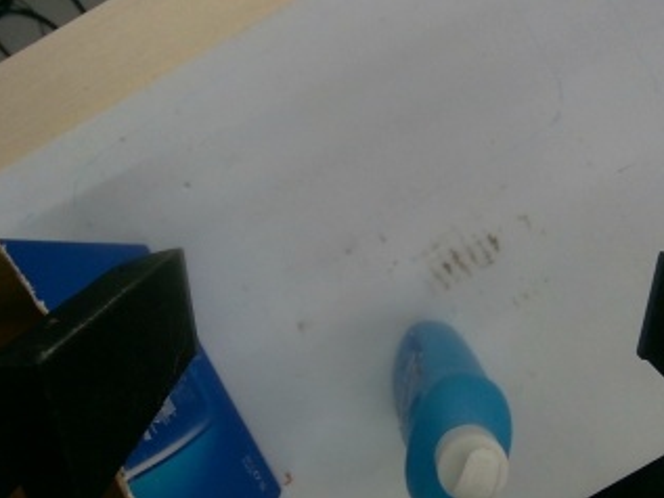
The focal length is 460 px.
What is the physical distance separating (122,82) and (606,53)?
1.368 ft

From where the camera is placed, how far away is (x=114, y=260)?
1.123 ft

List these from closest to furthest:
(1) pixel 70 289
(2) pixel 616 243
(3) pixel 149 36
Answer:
(1) pixel 70 289 < (2) pixel 616 243 < (3) pixel 149 36

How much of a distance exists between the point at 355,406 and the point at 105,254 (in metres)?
0.23

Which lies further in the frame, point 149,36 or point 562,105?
point 149,36

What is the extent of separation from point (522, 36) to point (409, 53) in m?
0.10

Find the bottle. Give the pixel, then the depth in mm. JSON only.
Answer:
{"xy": [451, 400], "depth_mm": 226}

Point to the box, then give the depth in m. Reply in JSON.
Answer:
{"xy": [176, 415], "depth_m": 0.317}

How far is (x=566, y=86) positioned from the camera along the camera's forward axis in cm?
37.2

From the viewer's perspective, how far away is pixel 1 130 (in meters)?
0.42

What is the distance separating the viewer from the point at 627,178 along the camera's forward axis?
369 mm

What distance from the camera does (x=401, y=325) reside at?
389 mm

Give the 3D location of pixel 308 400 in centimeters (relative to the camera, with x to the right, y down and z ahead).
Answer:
(-1.9, 13.2, 39.7)

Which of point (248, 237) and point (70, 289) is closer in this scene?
point (70, 289)

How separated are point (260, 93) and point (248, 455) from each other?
0.997ft

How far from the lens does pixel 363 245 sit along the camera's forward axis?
0.39 metres

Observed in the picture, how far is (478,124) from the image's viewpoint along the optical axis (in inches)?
14.93

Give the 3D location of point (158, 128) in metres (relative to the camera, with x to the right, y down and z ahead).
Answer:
(-0.148, -0.104, 0.404)

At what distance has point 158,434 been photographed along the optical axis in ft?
0.95
